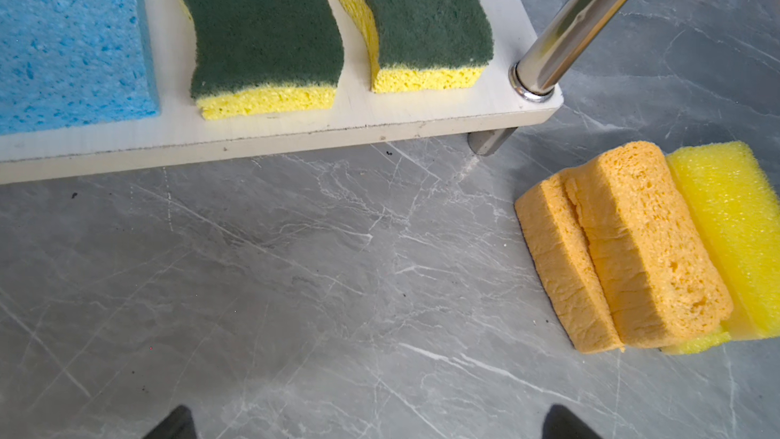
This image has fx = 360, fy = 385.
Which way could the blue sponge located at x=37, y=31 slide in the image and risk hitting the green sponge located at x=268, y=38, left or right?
right

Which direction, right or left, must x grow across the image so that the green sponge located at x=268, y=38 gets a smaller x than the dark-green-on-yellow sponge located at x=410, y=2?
right

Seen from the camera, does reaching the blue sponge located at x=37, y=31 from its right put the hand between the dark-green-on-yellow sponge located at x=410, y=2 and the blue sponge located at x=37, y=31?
yes

